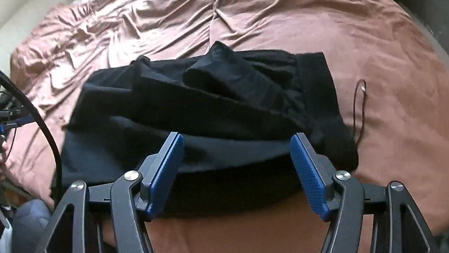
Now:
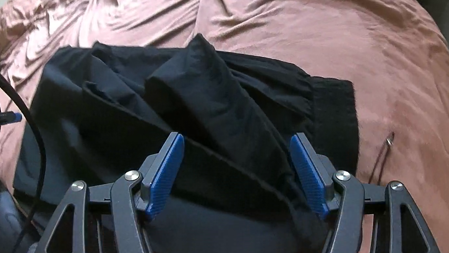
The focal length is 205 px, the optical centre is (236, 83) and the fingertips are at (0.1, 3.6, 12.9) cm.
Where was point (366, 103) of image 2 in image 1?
[340, 68]
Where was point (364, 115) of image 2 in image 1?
[339, 76]
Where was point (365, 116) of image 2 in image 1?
[340, 76]
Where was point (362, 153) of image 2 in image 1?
[342, 99]
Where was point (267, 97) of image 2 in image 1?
[269, 69]
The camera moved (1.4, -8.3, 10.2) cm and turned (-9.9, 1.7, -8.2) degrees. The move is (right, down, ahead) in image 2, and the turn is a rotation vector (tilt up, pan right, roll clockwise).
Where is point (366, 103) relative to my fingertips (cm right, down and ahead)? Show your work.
Match in image 1: (340, 68)
Lens distortion: noticeable, but triangulation still works here
Without the rotation = (340, 68) rotated by (9.9, -1.7, 8.2) degrees = (338, 47)
Shift in y = 47 - 103 = -56 px
Pixels from centre = 47 - 83 = -36 px
Depth = (focal length * move down - pixels from centre * move ahead) / shift = (205 * (-8.3) - (-36) * 10.2) / (-56) = (-1701.5 - (-367.2)) / (-56) = -1334.3 / (-56) = 23.8 cm
Right of the camera ~ 17.8 cm
Down from the camera ~ 2.7 cm
From the fingertips = (right, down, depth) - fingertips = (17.8, 2.7, 23.8) - (0.1, 3.6, 12.9) = (17.7, -0.9, 10.9) cm
Between the fingers? no
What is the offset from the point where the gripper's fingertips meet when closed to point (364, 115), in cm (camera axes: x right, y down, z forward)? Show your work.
Match in image 1: (339, 76)
Lens distortion: noticeable, but triangulation still works here
Without the rotation = (339, 76) rotated by (9.9, -1.7, 8.2) degrees = (335, 55)
Shift in y = 55 - 115 = -60 px
Pixels from centre = 55 - 83 = -28 px
Depth = (focal length * move down - pixels from centre * move ahead) / shift = (205 * (-8.3) - (-28) * 10.2) / (-60) = (-1701.5 - (-285.6)) / (-60) = -1415.9 / (-60) = 23.6 cm
Right of the camera ~ 17.3 cm
Down from the camera ~ 4.3 cm
From the fingertips = (right, down, depth) - fingertips = (17.3, 4.3, 23.6) - (0.1, 3.6, 12.9) = (17.2, 0.7, 10.7) cm
Between the fingers? no
